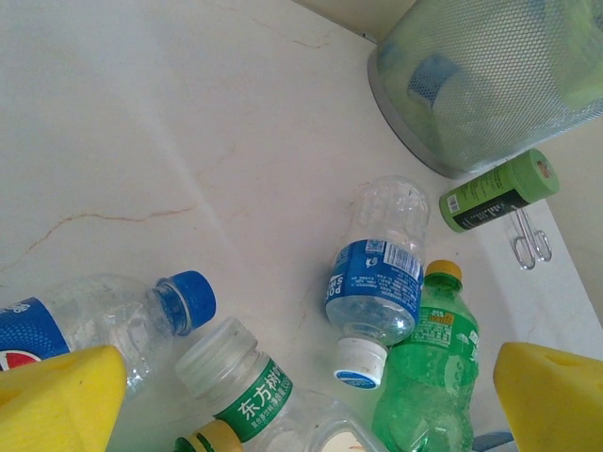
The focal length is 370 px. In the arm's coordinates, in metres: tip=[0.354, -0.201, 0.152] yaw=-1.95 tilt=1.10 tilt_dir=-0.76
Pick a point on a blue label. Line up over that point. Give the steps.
Blue label: pixel (378, 268)
Where the gripper would land: (155, 402)
Gap right in the picture ≈ 0.110 m
Gap up in the picture ≈ 0.080 m
Picture right, in the arm's axes = (cos(yaw), sin(yaw)) = (cos(-1.95), sin(-1.95)) = (-0.370, -0.929)
Picture up, in the arm's axes = (-sin(yaw), cos(yaw)) = (0.929, -0.370)
Move = gap right · picture right + gap up · picture up = 0.110 · (-0.370, -0.929) + 0.080 · (0.929, -0.370) = (0.034, -0.132) m
Target = tip + move = (0.354, -0.201) + (0.034, -0.132) = (0.388, -0.333) m
Length of the move = √(0.034² + (-0.132)²) = 0.136 m
Lined up to begin with (within 0.02 m)? 0.136 ≥ 0.02, so no
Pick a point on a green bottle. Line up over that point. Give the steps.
Green bottle: pixel (421, 413)
Where the gripper would land: (155, 402)
Gap right in the picture ≈ 0.145 m
Gap up in the picture ≈ -0.004 m
Picture right, in the arm's axes = (cos(yaw), sin(yaw)) = (cos(-1.95), sin(-1.95)) = (-0.370, -0.929)
Picture up, in the arm's axes = (-sin(yaw), cos(yaw)) = (0.929, -0.370)
Move = gap right · picture right + gap up · picture up = 0.145 · (-0.370, -0.929) + (-0.004) · (0.929, -0.370) = (-0.057, -0.133) m
Target = tip + move = (0.354, -0.201) + (-0.057, -0.133) = (0.297, -0.334) m
Length of the move = √((-0.057)² + (-0.133)²) = 0.145 m
Lined up to begin with (within 0.02 m)? 0.145 ≥ 0.02, so no
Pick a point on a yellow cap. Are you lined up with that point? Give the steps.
Yellow cap: pixel (440, 266)
Where the gripper would land: (155, 402)
Gap right in the picture ≈ 0.205 m
Gap up in the picture ≈ 0.111 m
Picture right, in the arm's axes = (cos(yaw), sin(yaw)) = (cos(-1.95), sin(-1.95)) = (-0.370, -0.929)
Picture up, in the arm's axes = (-sin(yaw), cos(yaw)) = (0.929, -0.370)
Move = gap right · picture right + gap up · picture up = 0.205 · (-0.370, -0.929) + 0.111 · (0.929, -0.370) = (0.027, -0.232) m
Target = tip + move = (0.354, -0.201) + (0.027, -0.232) = (0.381, -0.433) m
Length of the move = √(0.027² + (-0.232)²) = 0.234 m
Lined up (within 0.02 m)? 0.234 ≥ 0.02, so no
